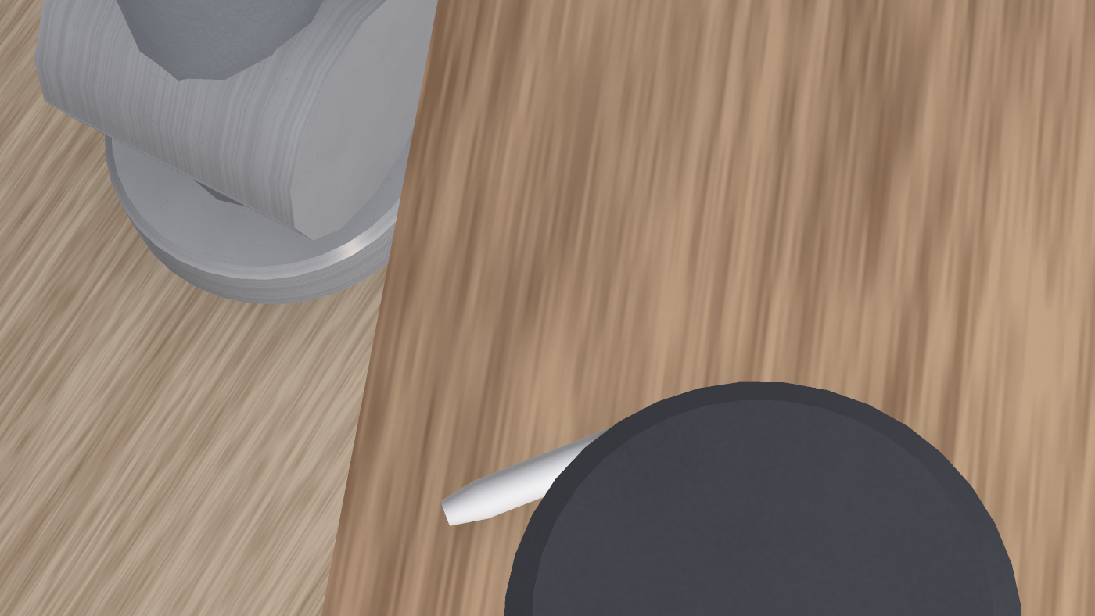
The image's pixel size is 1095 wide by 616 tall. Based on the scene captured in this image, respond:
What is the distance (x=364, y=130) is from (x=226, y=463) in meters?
0.153

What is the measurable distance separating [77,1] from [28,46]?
165 mm

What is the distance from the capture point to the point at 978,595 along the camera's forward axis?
11.38 inches

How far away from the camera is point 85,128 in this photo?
3.308 feet

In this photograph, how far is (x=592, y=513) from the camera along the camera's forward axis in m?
0.297

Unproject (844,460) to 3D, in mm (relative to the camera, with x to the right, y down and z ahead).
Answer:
(38, 20, 297)

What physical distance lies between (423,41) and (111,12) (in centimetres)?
12.4

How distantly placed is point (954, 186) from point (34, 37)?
66.7 cm

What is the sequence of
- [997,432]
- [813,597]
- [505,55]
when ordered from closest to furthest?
[813,597], [997,432], [505,55]

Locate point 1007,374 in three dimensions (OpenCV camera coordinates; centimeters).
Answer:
(8.5, 1.2, 42.8)

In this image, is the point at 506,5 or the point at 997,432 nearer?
the point at 997,432

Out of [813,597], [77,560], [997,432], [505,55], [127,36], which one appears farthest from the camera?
[77,560]

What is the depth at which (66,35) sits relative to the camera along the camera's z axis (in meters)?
0.876

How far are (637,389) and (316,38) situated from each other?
442 millimetres

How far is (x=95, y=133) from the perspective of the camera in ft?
3.304

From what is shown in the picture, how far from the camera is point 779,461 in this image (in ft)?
0.977

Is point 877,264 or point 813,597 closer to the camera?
point 813,597

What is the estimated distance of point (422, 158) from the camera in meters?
0.455

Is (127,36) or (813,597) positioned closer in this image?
(813,597)

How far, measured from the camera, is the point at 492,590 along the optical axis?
42.1 cm

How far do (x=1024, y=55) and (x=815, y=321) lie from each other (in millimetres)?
70

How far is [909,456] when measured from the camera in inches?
11.68

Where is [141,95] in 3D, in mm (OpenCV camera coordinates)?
(-153, -80, 872)
